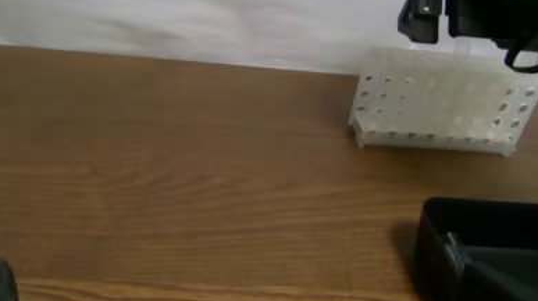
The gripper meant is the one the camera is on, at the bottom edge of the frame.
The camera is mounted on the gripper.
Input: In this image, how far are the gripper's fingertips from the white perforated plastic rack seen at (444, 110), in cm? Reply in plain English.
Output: Estimated at 43.6 cm.
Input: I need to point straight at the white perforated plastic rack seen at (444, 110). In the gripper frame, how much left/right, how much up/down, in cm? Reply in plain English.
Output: The gripper should go 21.0 cm to the right and 12.1 cm down.
